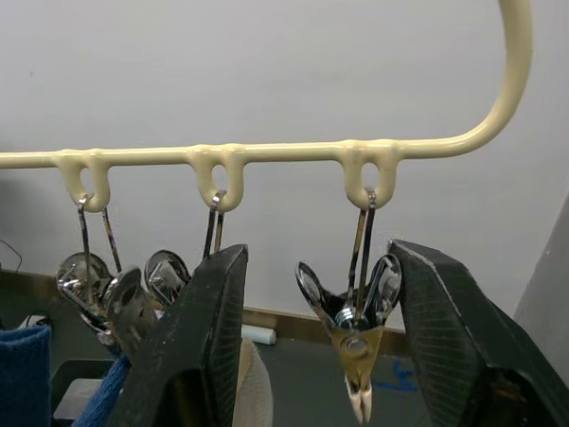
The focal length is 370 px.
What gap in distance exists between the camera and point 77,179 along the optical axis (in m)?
0.141

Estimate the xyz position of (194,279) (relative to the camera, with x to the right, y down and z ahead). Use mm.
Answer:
(-19, 14, 78)

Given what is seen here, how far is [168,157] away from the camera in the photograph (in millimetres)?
138

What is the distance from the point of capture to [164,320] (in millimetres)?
68

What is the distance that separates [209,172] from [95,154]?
4.3 centimetres

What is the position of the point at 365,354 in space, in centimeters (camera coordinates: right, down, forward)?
(2.5, 4.3, 11.2)

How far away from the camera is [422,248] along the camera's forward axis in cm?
9.1

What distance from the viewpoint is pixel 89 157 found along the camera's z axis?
5.35 inches

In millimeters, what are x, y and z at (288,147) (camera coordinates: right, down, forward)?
(1, -22, 125)

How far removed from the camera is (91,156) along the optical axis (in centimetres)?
13.6

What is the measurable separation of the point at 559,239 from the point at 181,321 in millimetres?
873

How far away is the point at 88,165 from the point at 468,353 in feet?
0.445

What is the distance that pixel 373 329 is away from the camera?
9.4cm

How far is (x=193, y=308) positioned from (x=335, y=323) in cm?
4.7

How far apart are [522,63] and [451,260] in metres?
0.057

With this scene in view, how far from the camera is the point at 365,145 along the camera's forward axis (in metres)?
0.118

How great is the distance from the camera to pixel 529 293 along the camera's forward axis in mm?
808
